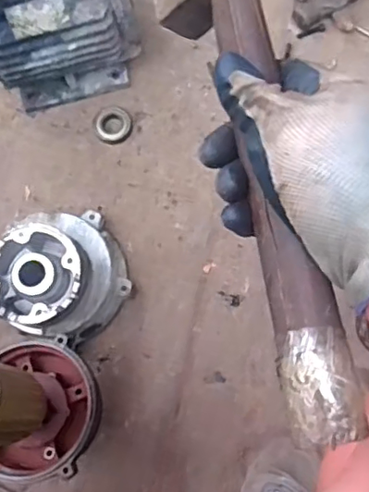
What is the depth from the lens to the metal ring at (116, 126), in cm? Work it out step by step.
Edges: (93, 125), (134, 125)
Actual size across the line of sight ~ 6.6 cm
Apparent size = 134 - 93 = 41 px
Focal length ~ 570 px
Distance = focal length * actual size / apparent size = 570 * 6.6 / 41 = 91.8 cm
